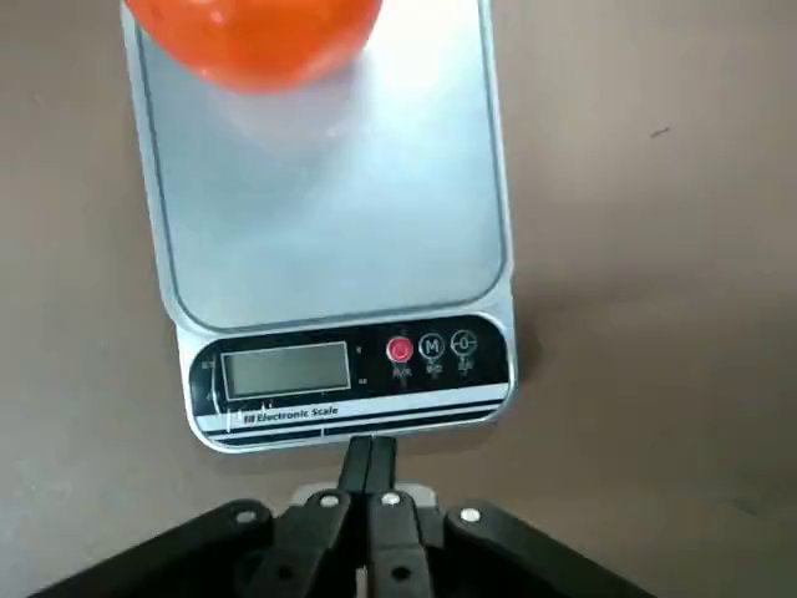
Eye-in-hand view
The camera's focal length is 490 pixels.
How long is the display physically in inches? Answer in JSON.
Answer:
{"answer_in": 2.1}
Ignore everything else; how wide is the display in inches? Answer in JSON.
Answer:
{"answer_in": 0.8}
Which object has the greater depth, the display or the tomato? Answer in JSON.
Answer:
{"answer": "display"}
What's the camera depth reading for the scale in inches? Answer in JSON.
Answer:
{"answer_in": 7.7}
